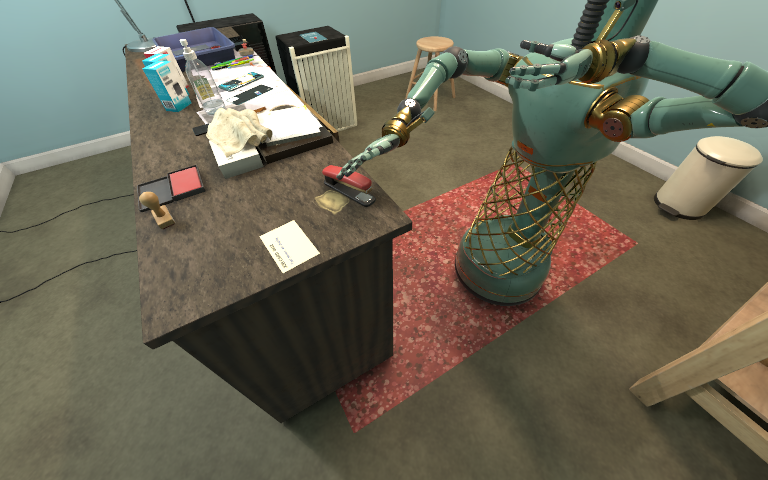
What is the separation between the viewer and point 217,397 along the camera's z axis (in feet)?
3.766

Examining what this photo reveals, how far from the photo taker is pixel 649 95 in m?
1.823

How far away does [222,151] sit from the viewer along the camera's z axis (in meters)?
0.799

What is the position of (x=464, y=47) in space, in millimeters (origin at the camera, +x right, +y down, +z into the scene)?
(756, -1808, 2874)

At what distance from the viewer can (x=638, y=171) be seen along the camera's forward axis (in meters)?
1.982

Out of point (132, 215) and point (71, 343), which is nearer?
point (71, 343)

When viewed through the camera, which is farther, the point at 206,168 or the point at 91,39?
the point at 91,39

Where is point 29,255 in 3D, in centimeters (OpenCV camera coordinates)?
(-190.0, 8.3, 164.0)

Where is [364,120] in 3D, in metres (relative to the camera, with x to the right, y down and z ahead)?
(-0.161, -0.985, 2.522)

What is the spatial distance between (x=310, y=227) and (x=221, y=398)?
90.5 cm

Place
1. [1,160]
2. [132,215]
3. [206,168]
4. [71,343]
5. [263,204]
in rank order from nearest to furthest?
[263,204]
[206,168]
[71,343]
[132,215]
[1,160]

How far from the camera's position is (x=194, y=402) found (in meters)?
1.139

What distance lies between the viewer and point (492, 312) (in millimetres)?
1348

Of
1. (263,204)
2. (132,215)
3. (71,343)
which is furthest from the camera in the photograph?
(132,215)

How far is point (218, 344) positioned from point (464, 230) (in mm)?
1335

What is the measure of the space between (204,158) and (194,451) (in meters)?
0.972

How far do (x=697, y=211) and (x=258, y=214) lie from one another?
2182mm

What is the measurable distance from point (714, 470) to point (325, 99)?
2.592 m

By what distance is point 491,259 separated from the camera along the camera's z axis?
4.233 ft

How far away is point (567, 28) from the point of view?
81.08 inches

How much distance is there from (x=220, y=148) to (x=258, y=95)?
41.4 cm

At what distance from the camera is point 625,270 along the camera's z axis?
1477mm
